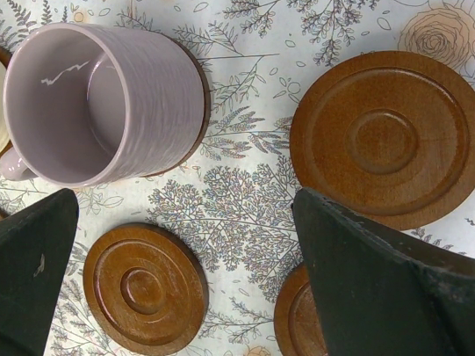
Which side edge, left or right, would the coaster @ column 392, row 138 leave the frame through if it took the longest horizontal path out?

left

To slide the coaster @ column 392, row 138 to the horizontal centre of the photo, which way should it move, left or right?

left

